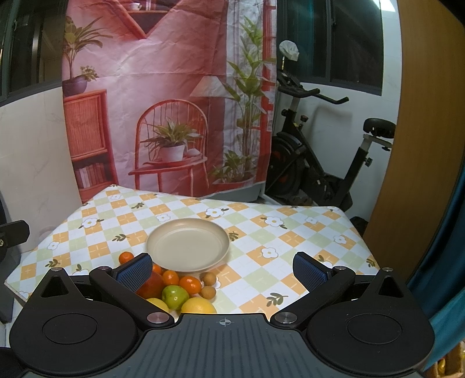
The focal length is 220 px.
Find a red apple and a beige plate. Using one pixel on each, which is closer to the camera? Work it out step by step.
Red apple: pixel (152, 289), depth ≈ 34.0 cm
Beige plate: pixel (188, 244), depth ≈ 51.8 cm
Comparison: 34.0 < 51.8
Closer: red apple
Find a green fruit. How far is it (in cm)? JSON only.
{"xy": [175, 295], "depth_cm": 34.3}
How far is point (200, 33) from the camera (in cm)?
87.3
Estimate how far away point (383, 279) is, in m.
0.064
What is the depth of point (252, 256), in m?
0.493
